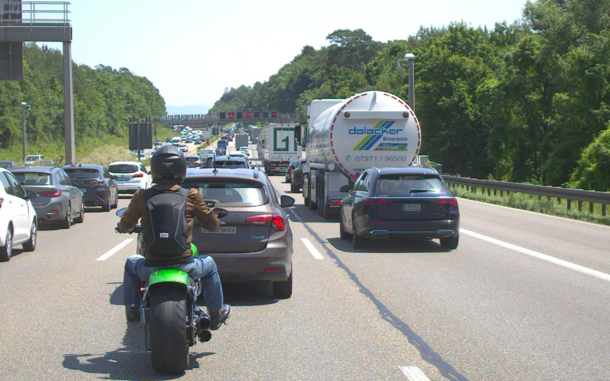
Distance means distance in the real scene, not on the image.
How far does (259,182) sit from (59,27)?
49645mm

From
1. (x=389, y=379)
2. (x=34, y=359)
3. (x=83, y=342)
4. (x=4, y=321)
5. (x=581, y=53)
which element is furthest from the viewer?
(x=581, y=53)

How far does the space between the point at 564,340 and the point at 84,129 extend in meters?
52.7

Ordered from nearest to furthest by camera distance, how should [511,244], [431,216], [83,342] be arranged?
1. [83,342]
2. [431,216]
3. [511,244]

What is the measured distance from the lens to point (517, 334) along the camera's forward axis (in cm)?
1278

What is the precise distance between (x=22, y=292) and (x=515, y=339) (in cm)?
665

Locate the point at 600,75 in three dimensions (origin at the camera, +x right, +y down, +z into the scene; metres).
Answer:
(16.31, -6.31, 77.26)

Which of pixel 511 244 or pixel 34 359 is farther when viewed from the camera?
pixel 511 244

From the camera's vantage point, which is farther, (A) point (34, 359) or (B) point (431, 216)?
(B) point (431, 216)

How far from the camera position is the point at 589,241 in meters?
27.3

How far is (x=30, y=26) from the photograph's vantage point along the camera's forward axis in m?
63.2

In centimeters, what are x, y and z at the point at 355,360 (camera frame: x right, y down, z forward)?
(40, 132, 1095)

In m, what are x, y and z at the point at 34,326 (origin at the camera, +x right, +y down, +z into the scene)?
(-2.56, 1.28, 13.15)

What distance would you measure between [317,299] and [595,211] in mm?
24522

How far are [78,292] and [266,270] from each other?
2925 millimetres

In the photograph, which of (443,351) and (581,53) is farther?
(581,53)

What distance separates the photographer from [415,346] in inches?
464

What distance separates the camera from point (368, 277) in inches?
747

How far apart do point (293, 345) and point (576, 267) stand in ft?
32.8

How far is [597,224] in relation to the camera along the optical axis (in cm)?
3382

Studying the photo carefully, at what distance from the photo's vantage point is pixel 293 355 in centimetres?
1121

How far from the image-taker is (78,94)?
63.3 meters

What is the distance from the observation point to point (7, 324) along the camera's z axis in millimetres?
13335
